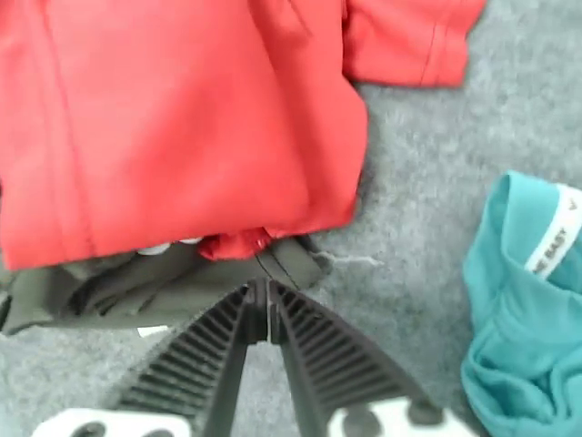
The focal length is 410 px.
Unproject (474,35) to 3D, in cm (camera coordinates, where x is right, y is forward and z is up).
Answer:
(9.7, 21.6, 9.6)

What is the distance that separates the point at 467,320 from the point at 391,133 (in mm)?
93

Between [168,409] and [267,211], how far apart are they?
61 mm

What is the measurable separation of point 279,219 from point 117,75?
0.198 ft

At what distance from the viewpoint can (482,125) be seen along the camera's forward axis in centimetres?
20.1

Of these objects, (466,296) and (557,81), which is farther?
(557,81)

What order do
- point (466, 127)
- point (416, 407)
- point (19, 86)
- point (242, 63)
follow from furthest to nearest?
point (466, 127)
point (242, 63)
point (19, 86)
point (416, 407)

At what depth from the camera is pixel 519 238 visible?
6.12 inches

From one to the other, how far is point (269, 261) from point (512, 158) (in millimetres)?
124

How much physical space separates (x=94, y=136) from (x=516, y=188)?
15.0 cm

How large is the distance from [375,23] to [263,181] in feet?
0.417

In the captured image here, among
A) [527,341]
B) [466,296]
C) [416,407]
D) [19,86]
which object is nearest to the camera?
[416,407]

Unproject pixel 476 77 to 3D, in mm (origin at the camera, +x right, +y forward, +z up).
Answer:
(94, 209, 72)

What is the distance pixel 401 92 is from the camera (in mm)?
208

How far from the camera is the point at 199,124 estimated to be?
4.50 inches

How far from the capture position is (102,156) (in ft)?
0.333

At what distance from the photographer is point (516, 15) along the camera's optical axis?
0.218 metres

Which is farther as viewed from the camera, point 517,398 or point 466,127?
point 466,127

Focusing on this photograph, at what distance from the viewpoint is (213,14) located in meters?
0.125

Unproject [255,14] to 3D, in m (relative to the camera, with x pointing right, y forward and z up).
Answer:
(-0.013, 0.150, 0.075)

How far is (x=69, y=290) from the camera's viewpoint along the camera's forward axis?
4.38 inches

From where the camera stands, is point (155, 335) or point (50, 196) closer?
point (50, 196)

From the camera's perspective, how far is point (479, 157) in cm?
19.5
